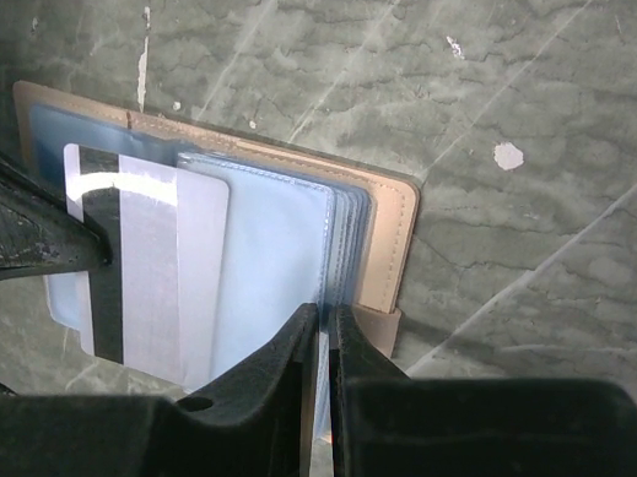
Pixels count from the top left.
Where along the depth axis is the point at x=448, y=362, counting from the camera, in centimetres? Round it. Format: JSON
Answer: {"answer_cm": 15}
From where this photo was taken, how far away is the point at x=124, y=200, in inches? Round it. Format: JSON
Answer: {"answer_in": 6}
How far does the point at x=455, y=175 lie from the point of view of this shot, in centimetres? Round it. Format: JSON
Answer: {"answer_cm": 13}
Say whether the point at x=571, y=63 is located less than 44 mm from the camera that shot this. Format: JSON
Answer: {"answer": false}
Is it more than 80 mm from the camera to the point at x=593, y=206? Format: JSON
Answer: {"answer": true}
